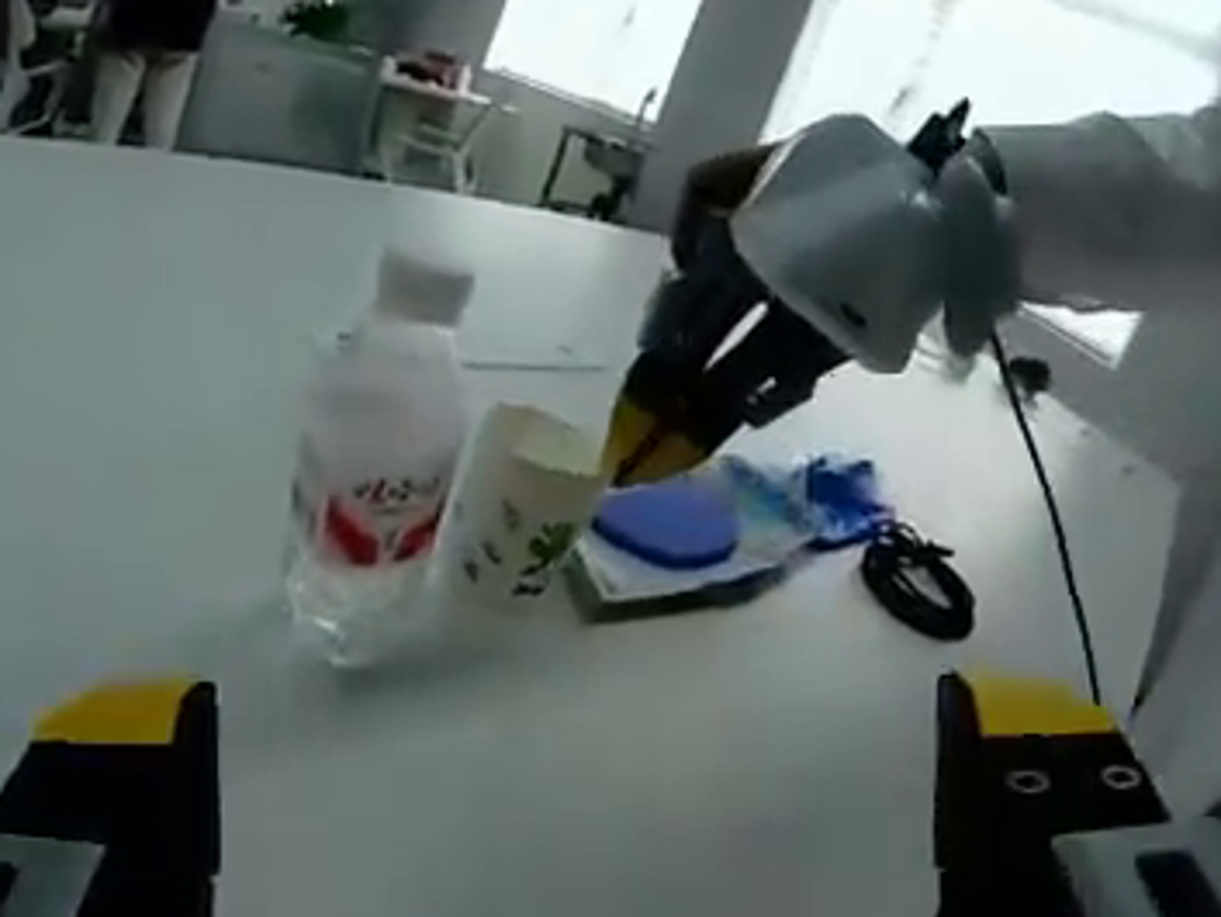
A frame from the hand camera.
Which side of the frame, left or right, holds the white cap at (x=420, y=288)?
left
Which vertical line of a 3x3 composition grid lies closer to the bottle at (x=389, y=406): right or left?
left
